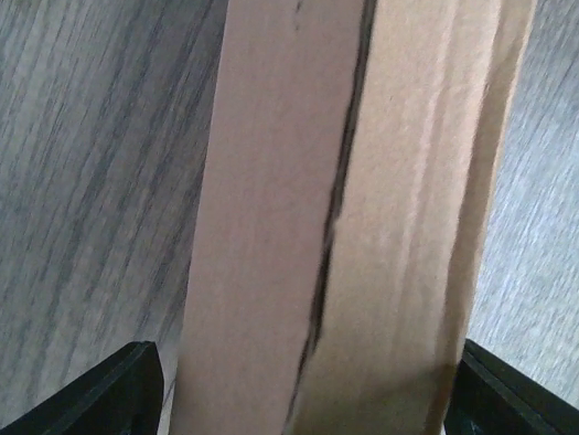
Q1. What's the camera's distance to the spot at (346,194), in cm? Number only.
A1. 7.0

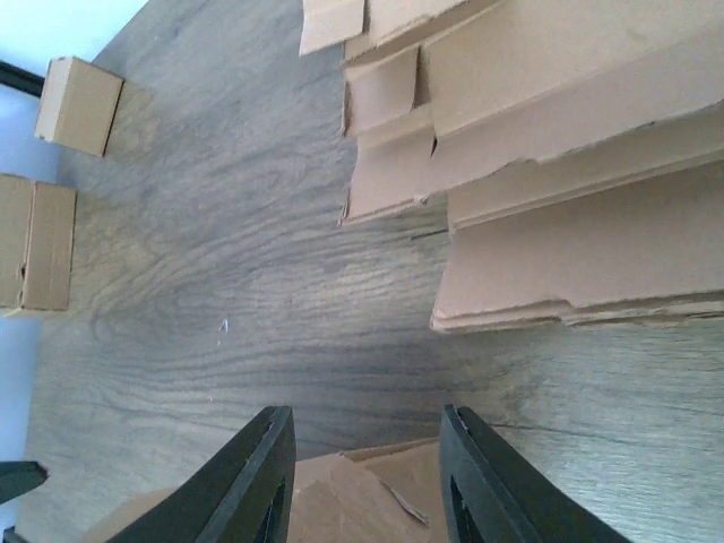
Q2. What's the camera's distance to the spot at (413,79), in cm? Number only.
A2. 25.1

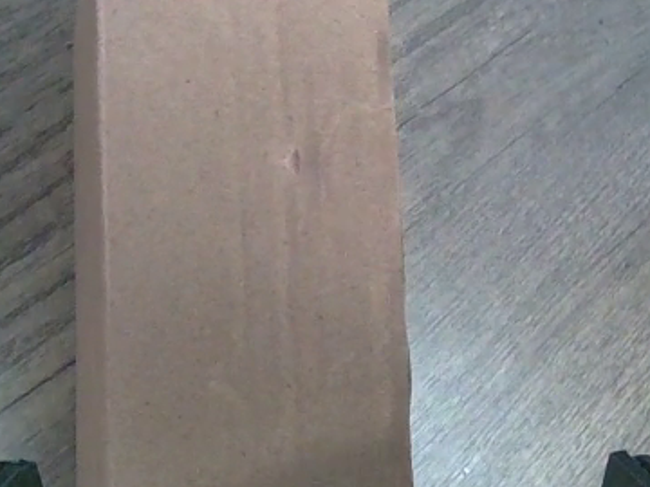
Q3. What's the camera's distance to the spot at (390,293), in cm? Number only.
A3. 11.5

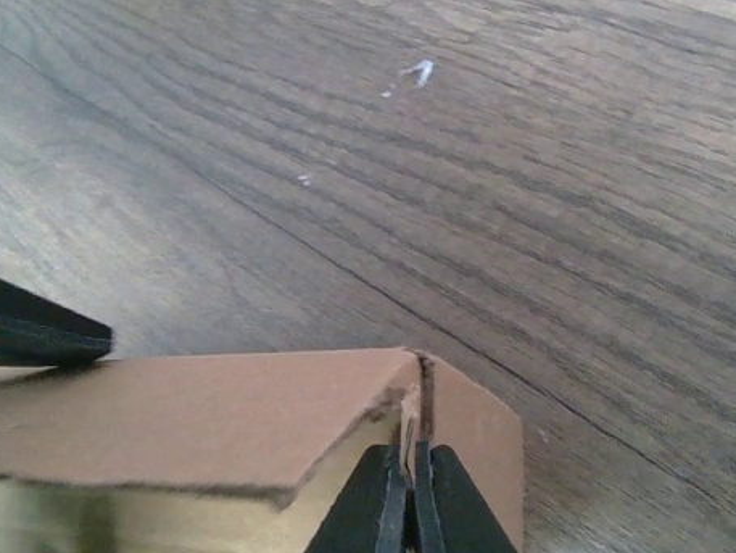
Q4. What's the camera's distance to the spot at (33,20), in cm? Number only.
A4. 37.2

